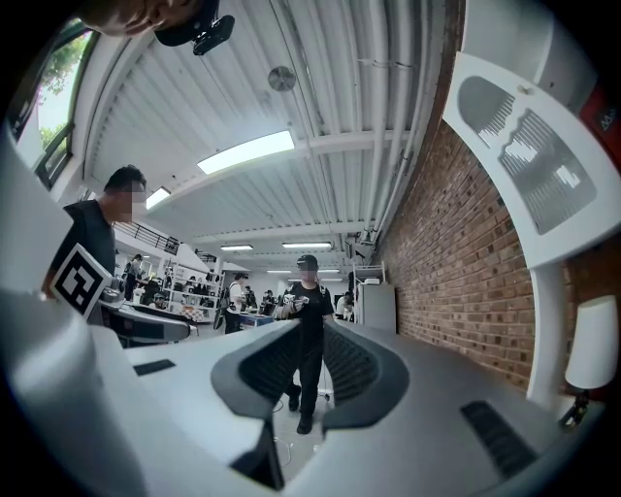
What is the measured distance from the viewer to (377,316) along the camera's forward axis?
6.512 ft

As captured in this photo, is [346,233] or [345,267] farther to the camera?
[345,267]

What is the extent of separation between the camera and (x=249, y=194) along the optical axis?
2436 millimetres

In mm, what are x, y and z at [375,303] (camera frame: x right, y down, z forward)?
(930, 827, 2055)

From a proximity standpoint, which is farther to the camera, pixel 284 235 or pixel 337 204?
pixel 284 235

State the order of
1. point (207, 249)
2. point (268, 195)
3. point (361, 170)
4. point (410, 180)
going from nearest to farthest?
point (410, 180), point (361, 170), point (268, 195), point (207, 249)

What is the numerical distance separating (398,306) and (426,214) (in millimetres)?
1495

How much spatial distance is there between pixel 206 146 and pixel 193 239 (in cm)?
402.2

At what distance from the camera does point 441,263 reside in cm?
97.6

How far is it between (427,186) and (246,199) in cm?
277.4

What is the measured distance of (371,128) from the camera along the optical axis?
1.298 metres

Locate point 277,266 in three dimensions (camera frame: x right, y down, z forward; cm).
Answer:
(-119.3, 58.1, 469.6)

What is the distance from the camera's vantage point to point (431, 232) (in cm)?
112.7

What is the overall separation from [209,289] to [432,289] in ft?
19.579

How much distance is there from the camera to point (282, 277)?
4843 mm

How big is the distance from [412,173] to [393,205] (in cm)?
65.5

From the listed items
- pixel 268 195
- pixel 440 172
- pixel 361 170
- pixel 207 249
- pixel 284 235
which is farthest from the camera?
pixel 207 249

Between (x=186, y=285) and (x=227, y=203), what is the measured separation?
3233mm

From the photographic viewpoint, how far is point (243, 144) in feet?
3.777

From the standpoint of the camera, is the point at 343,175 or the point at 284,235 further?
the point at 284,235

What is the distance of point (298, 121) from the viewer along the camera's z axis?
1263 millimetres

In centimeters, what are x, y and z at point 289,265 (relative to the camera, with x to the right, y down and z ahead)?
(-79.7, 53.9, 464.4)

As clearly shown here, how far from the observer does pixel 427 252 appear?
121.7cm
